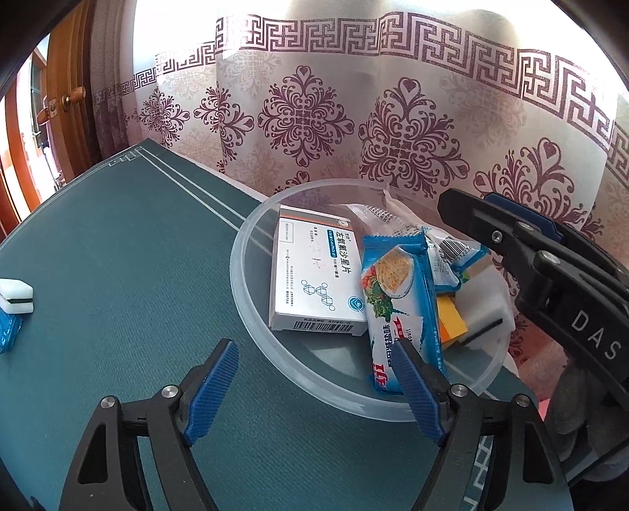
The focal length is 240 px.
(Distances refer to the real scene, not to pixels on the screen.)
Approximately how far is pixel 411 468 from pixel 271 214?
21.1 cm

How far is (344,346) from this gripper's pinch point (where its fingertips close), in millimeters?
32

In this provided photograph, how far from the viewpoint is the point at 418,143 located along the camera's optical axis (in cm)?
19.4

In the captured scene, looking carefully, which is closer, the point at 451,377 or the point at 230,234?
the point at 451,377

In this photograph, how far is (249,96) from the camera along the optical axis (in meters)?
0.208

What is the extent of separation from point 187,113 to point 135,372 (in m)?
0.421

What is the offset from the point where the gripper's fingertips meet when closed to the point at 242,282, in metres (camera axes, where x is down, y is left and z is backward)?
(-0.031, 0.042, -0.006)

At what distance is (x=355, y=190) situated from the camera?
9.45 inches

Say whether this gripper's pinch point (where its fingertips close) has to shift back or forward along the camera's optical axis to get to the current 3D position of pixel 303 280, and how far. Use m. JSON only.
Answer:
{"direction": "forward", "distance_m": 0.019}

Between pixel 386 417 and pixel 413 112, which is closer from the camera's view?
pixel 386 417

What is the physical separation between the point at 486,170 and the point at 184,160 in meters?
0.403

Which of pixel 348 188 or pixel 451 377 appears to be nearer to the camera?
pixel 451 377

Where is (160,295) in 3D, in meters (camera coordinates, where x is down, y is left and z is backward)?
(0.015, 0.122, -0.162)

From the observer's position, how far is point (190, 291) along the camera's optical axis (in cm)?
16.8

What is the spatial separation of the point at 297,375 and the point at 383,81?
247 millimetres

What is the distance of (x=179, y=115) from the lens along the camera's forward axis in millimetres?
312

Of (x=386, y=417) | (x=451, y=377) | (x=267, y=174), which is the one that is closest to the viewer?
(x=386, y=417)

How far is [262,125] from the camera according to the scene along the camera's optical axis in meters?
0.254

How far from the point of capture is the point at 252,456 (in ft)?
0.340

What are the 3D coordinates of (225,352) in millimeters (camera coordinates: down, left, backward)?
(33, 40, -97)

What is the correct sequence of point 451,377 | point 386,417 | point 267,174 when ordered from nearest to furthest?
1. point 386,417
2. point 451,377
3. point 267,174

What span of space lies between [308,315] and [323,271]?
0.118 feet

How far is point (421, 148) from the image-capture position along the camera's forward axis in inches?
7.76

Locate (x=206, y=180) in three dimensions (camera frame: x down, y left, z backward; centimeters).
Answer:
(-12.6, 14.3, -27.5)

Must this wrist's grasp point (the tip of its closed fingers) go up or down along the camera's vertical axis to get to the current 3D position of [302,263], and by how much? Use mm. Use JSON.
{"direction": "up", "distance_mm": 43}

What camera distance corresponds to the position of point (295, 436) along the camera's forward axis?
0.115m

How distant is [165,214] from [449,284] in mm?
279
